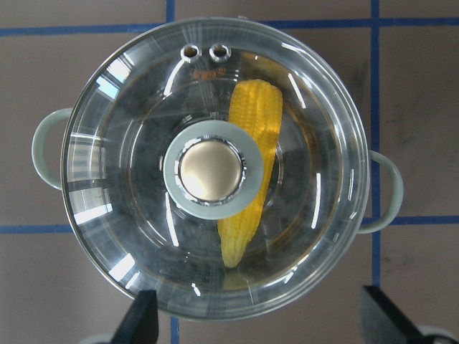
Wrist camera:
If a sideways scanning beam hits the corn after the lid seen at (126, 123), is it travelling toward the left or right?
Right.

If a spotlight sweeping sideways lit the corn first and then the lid, which way was it moving, left or right?
Left.

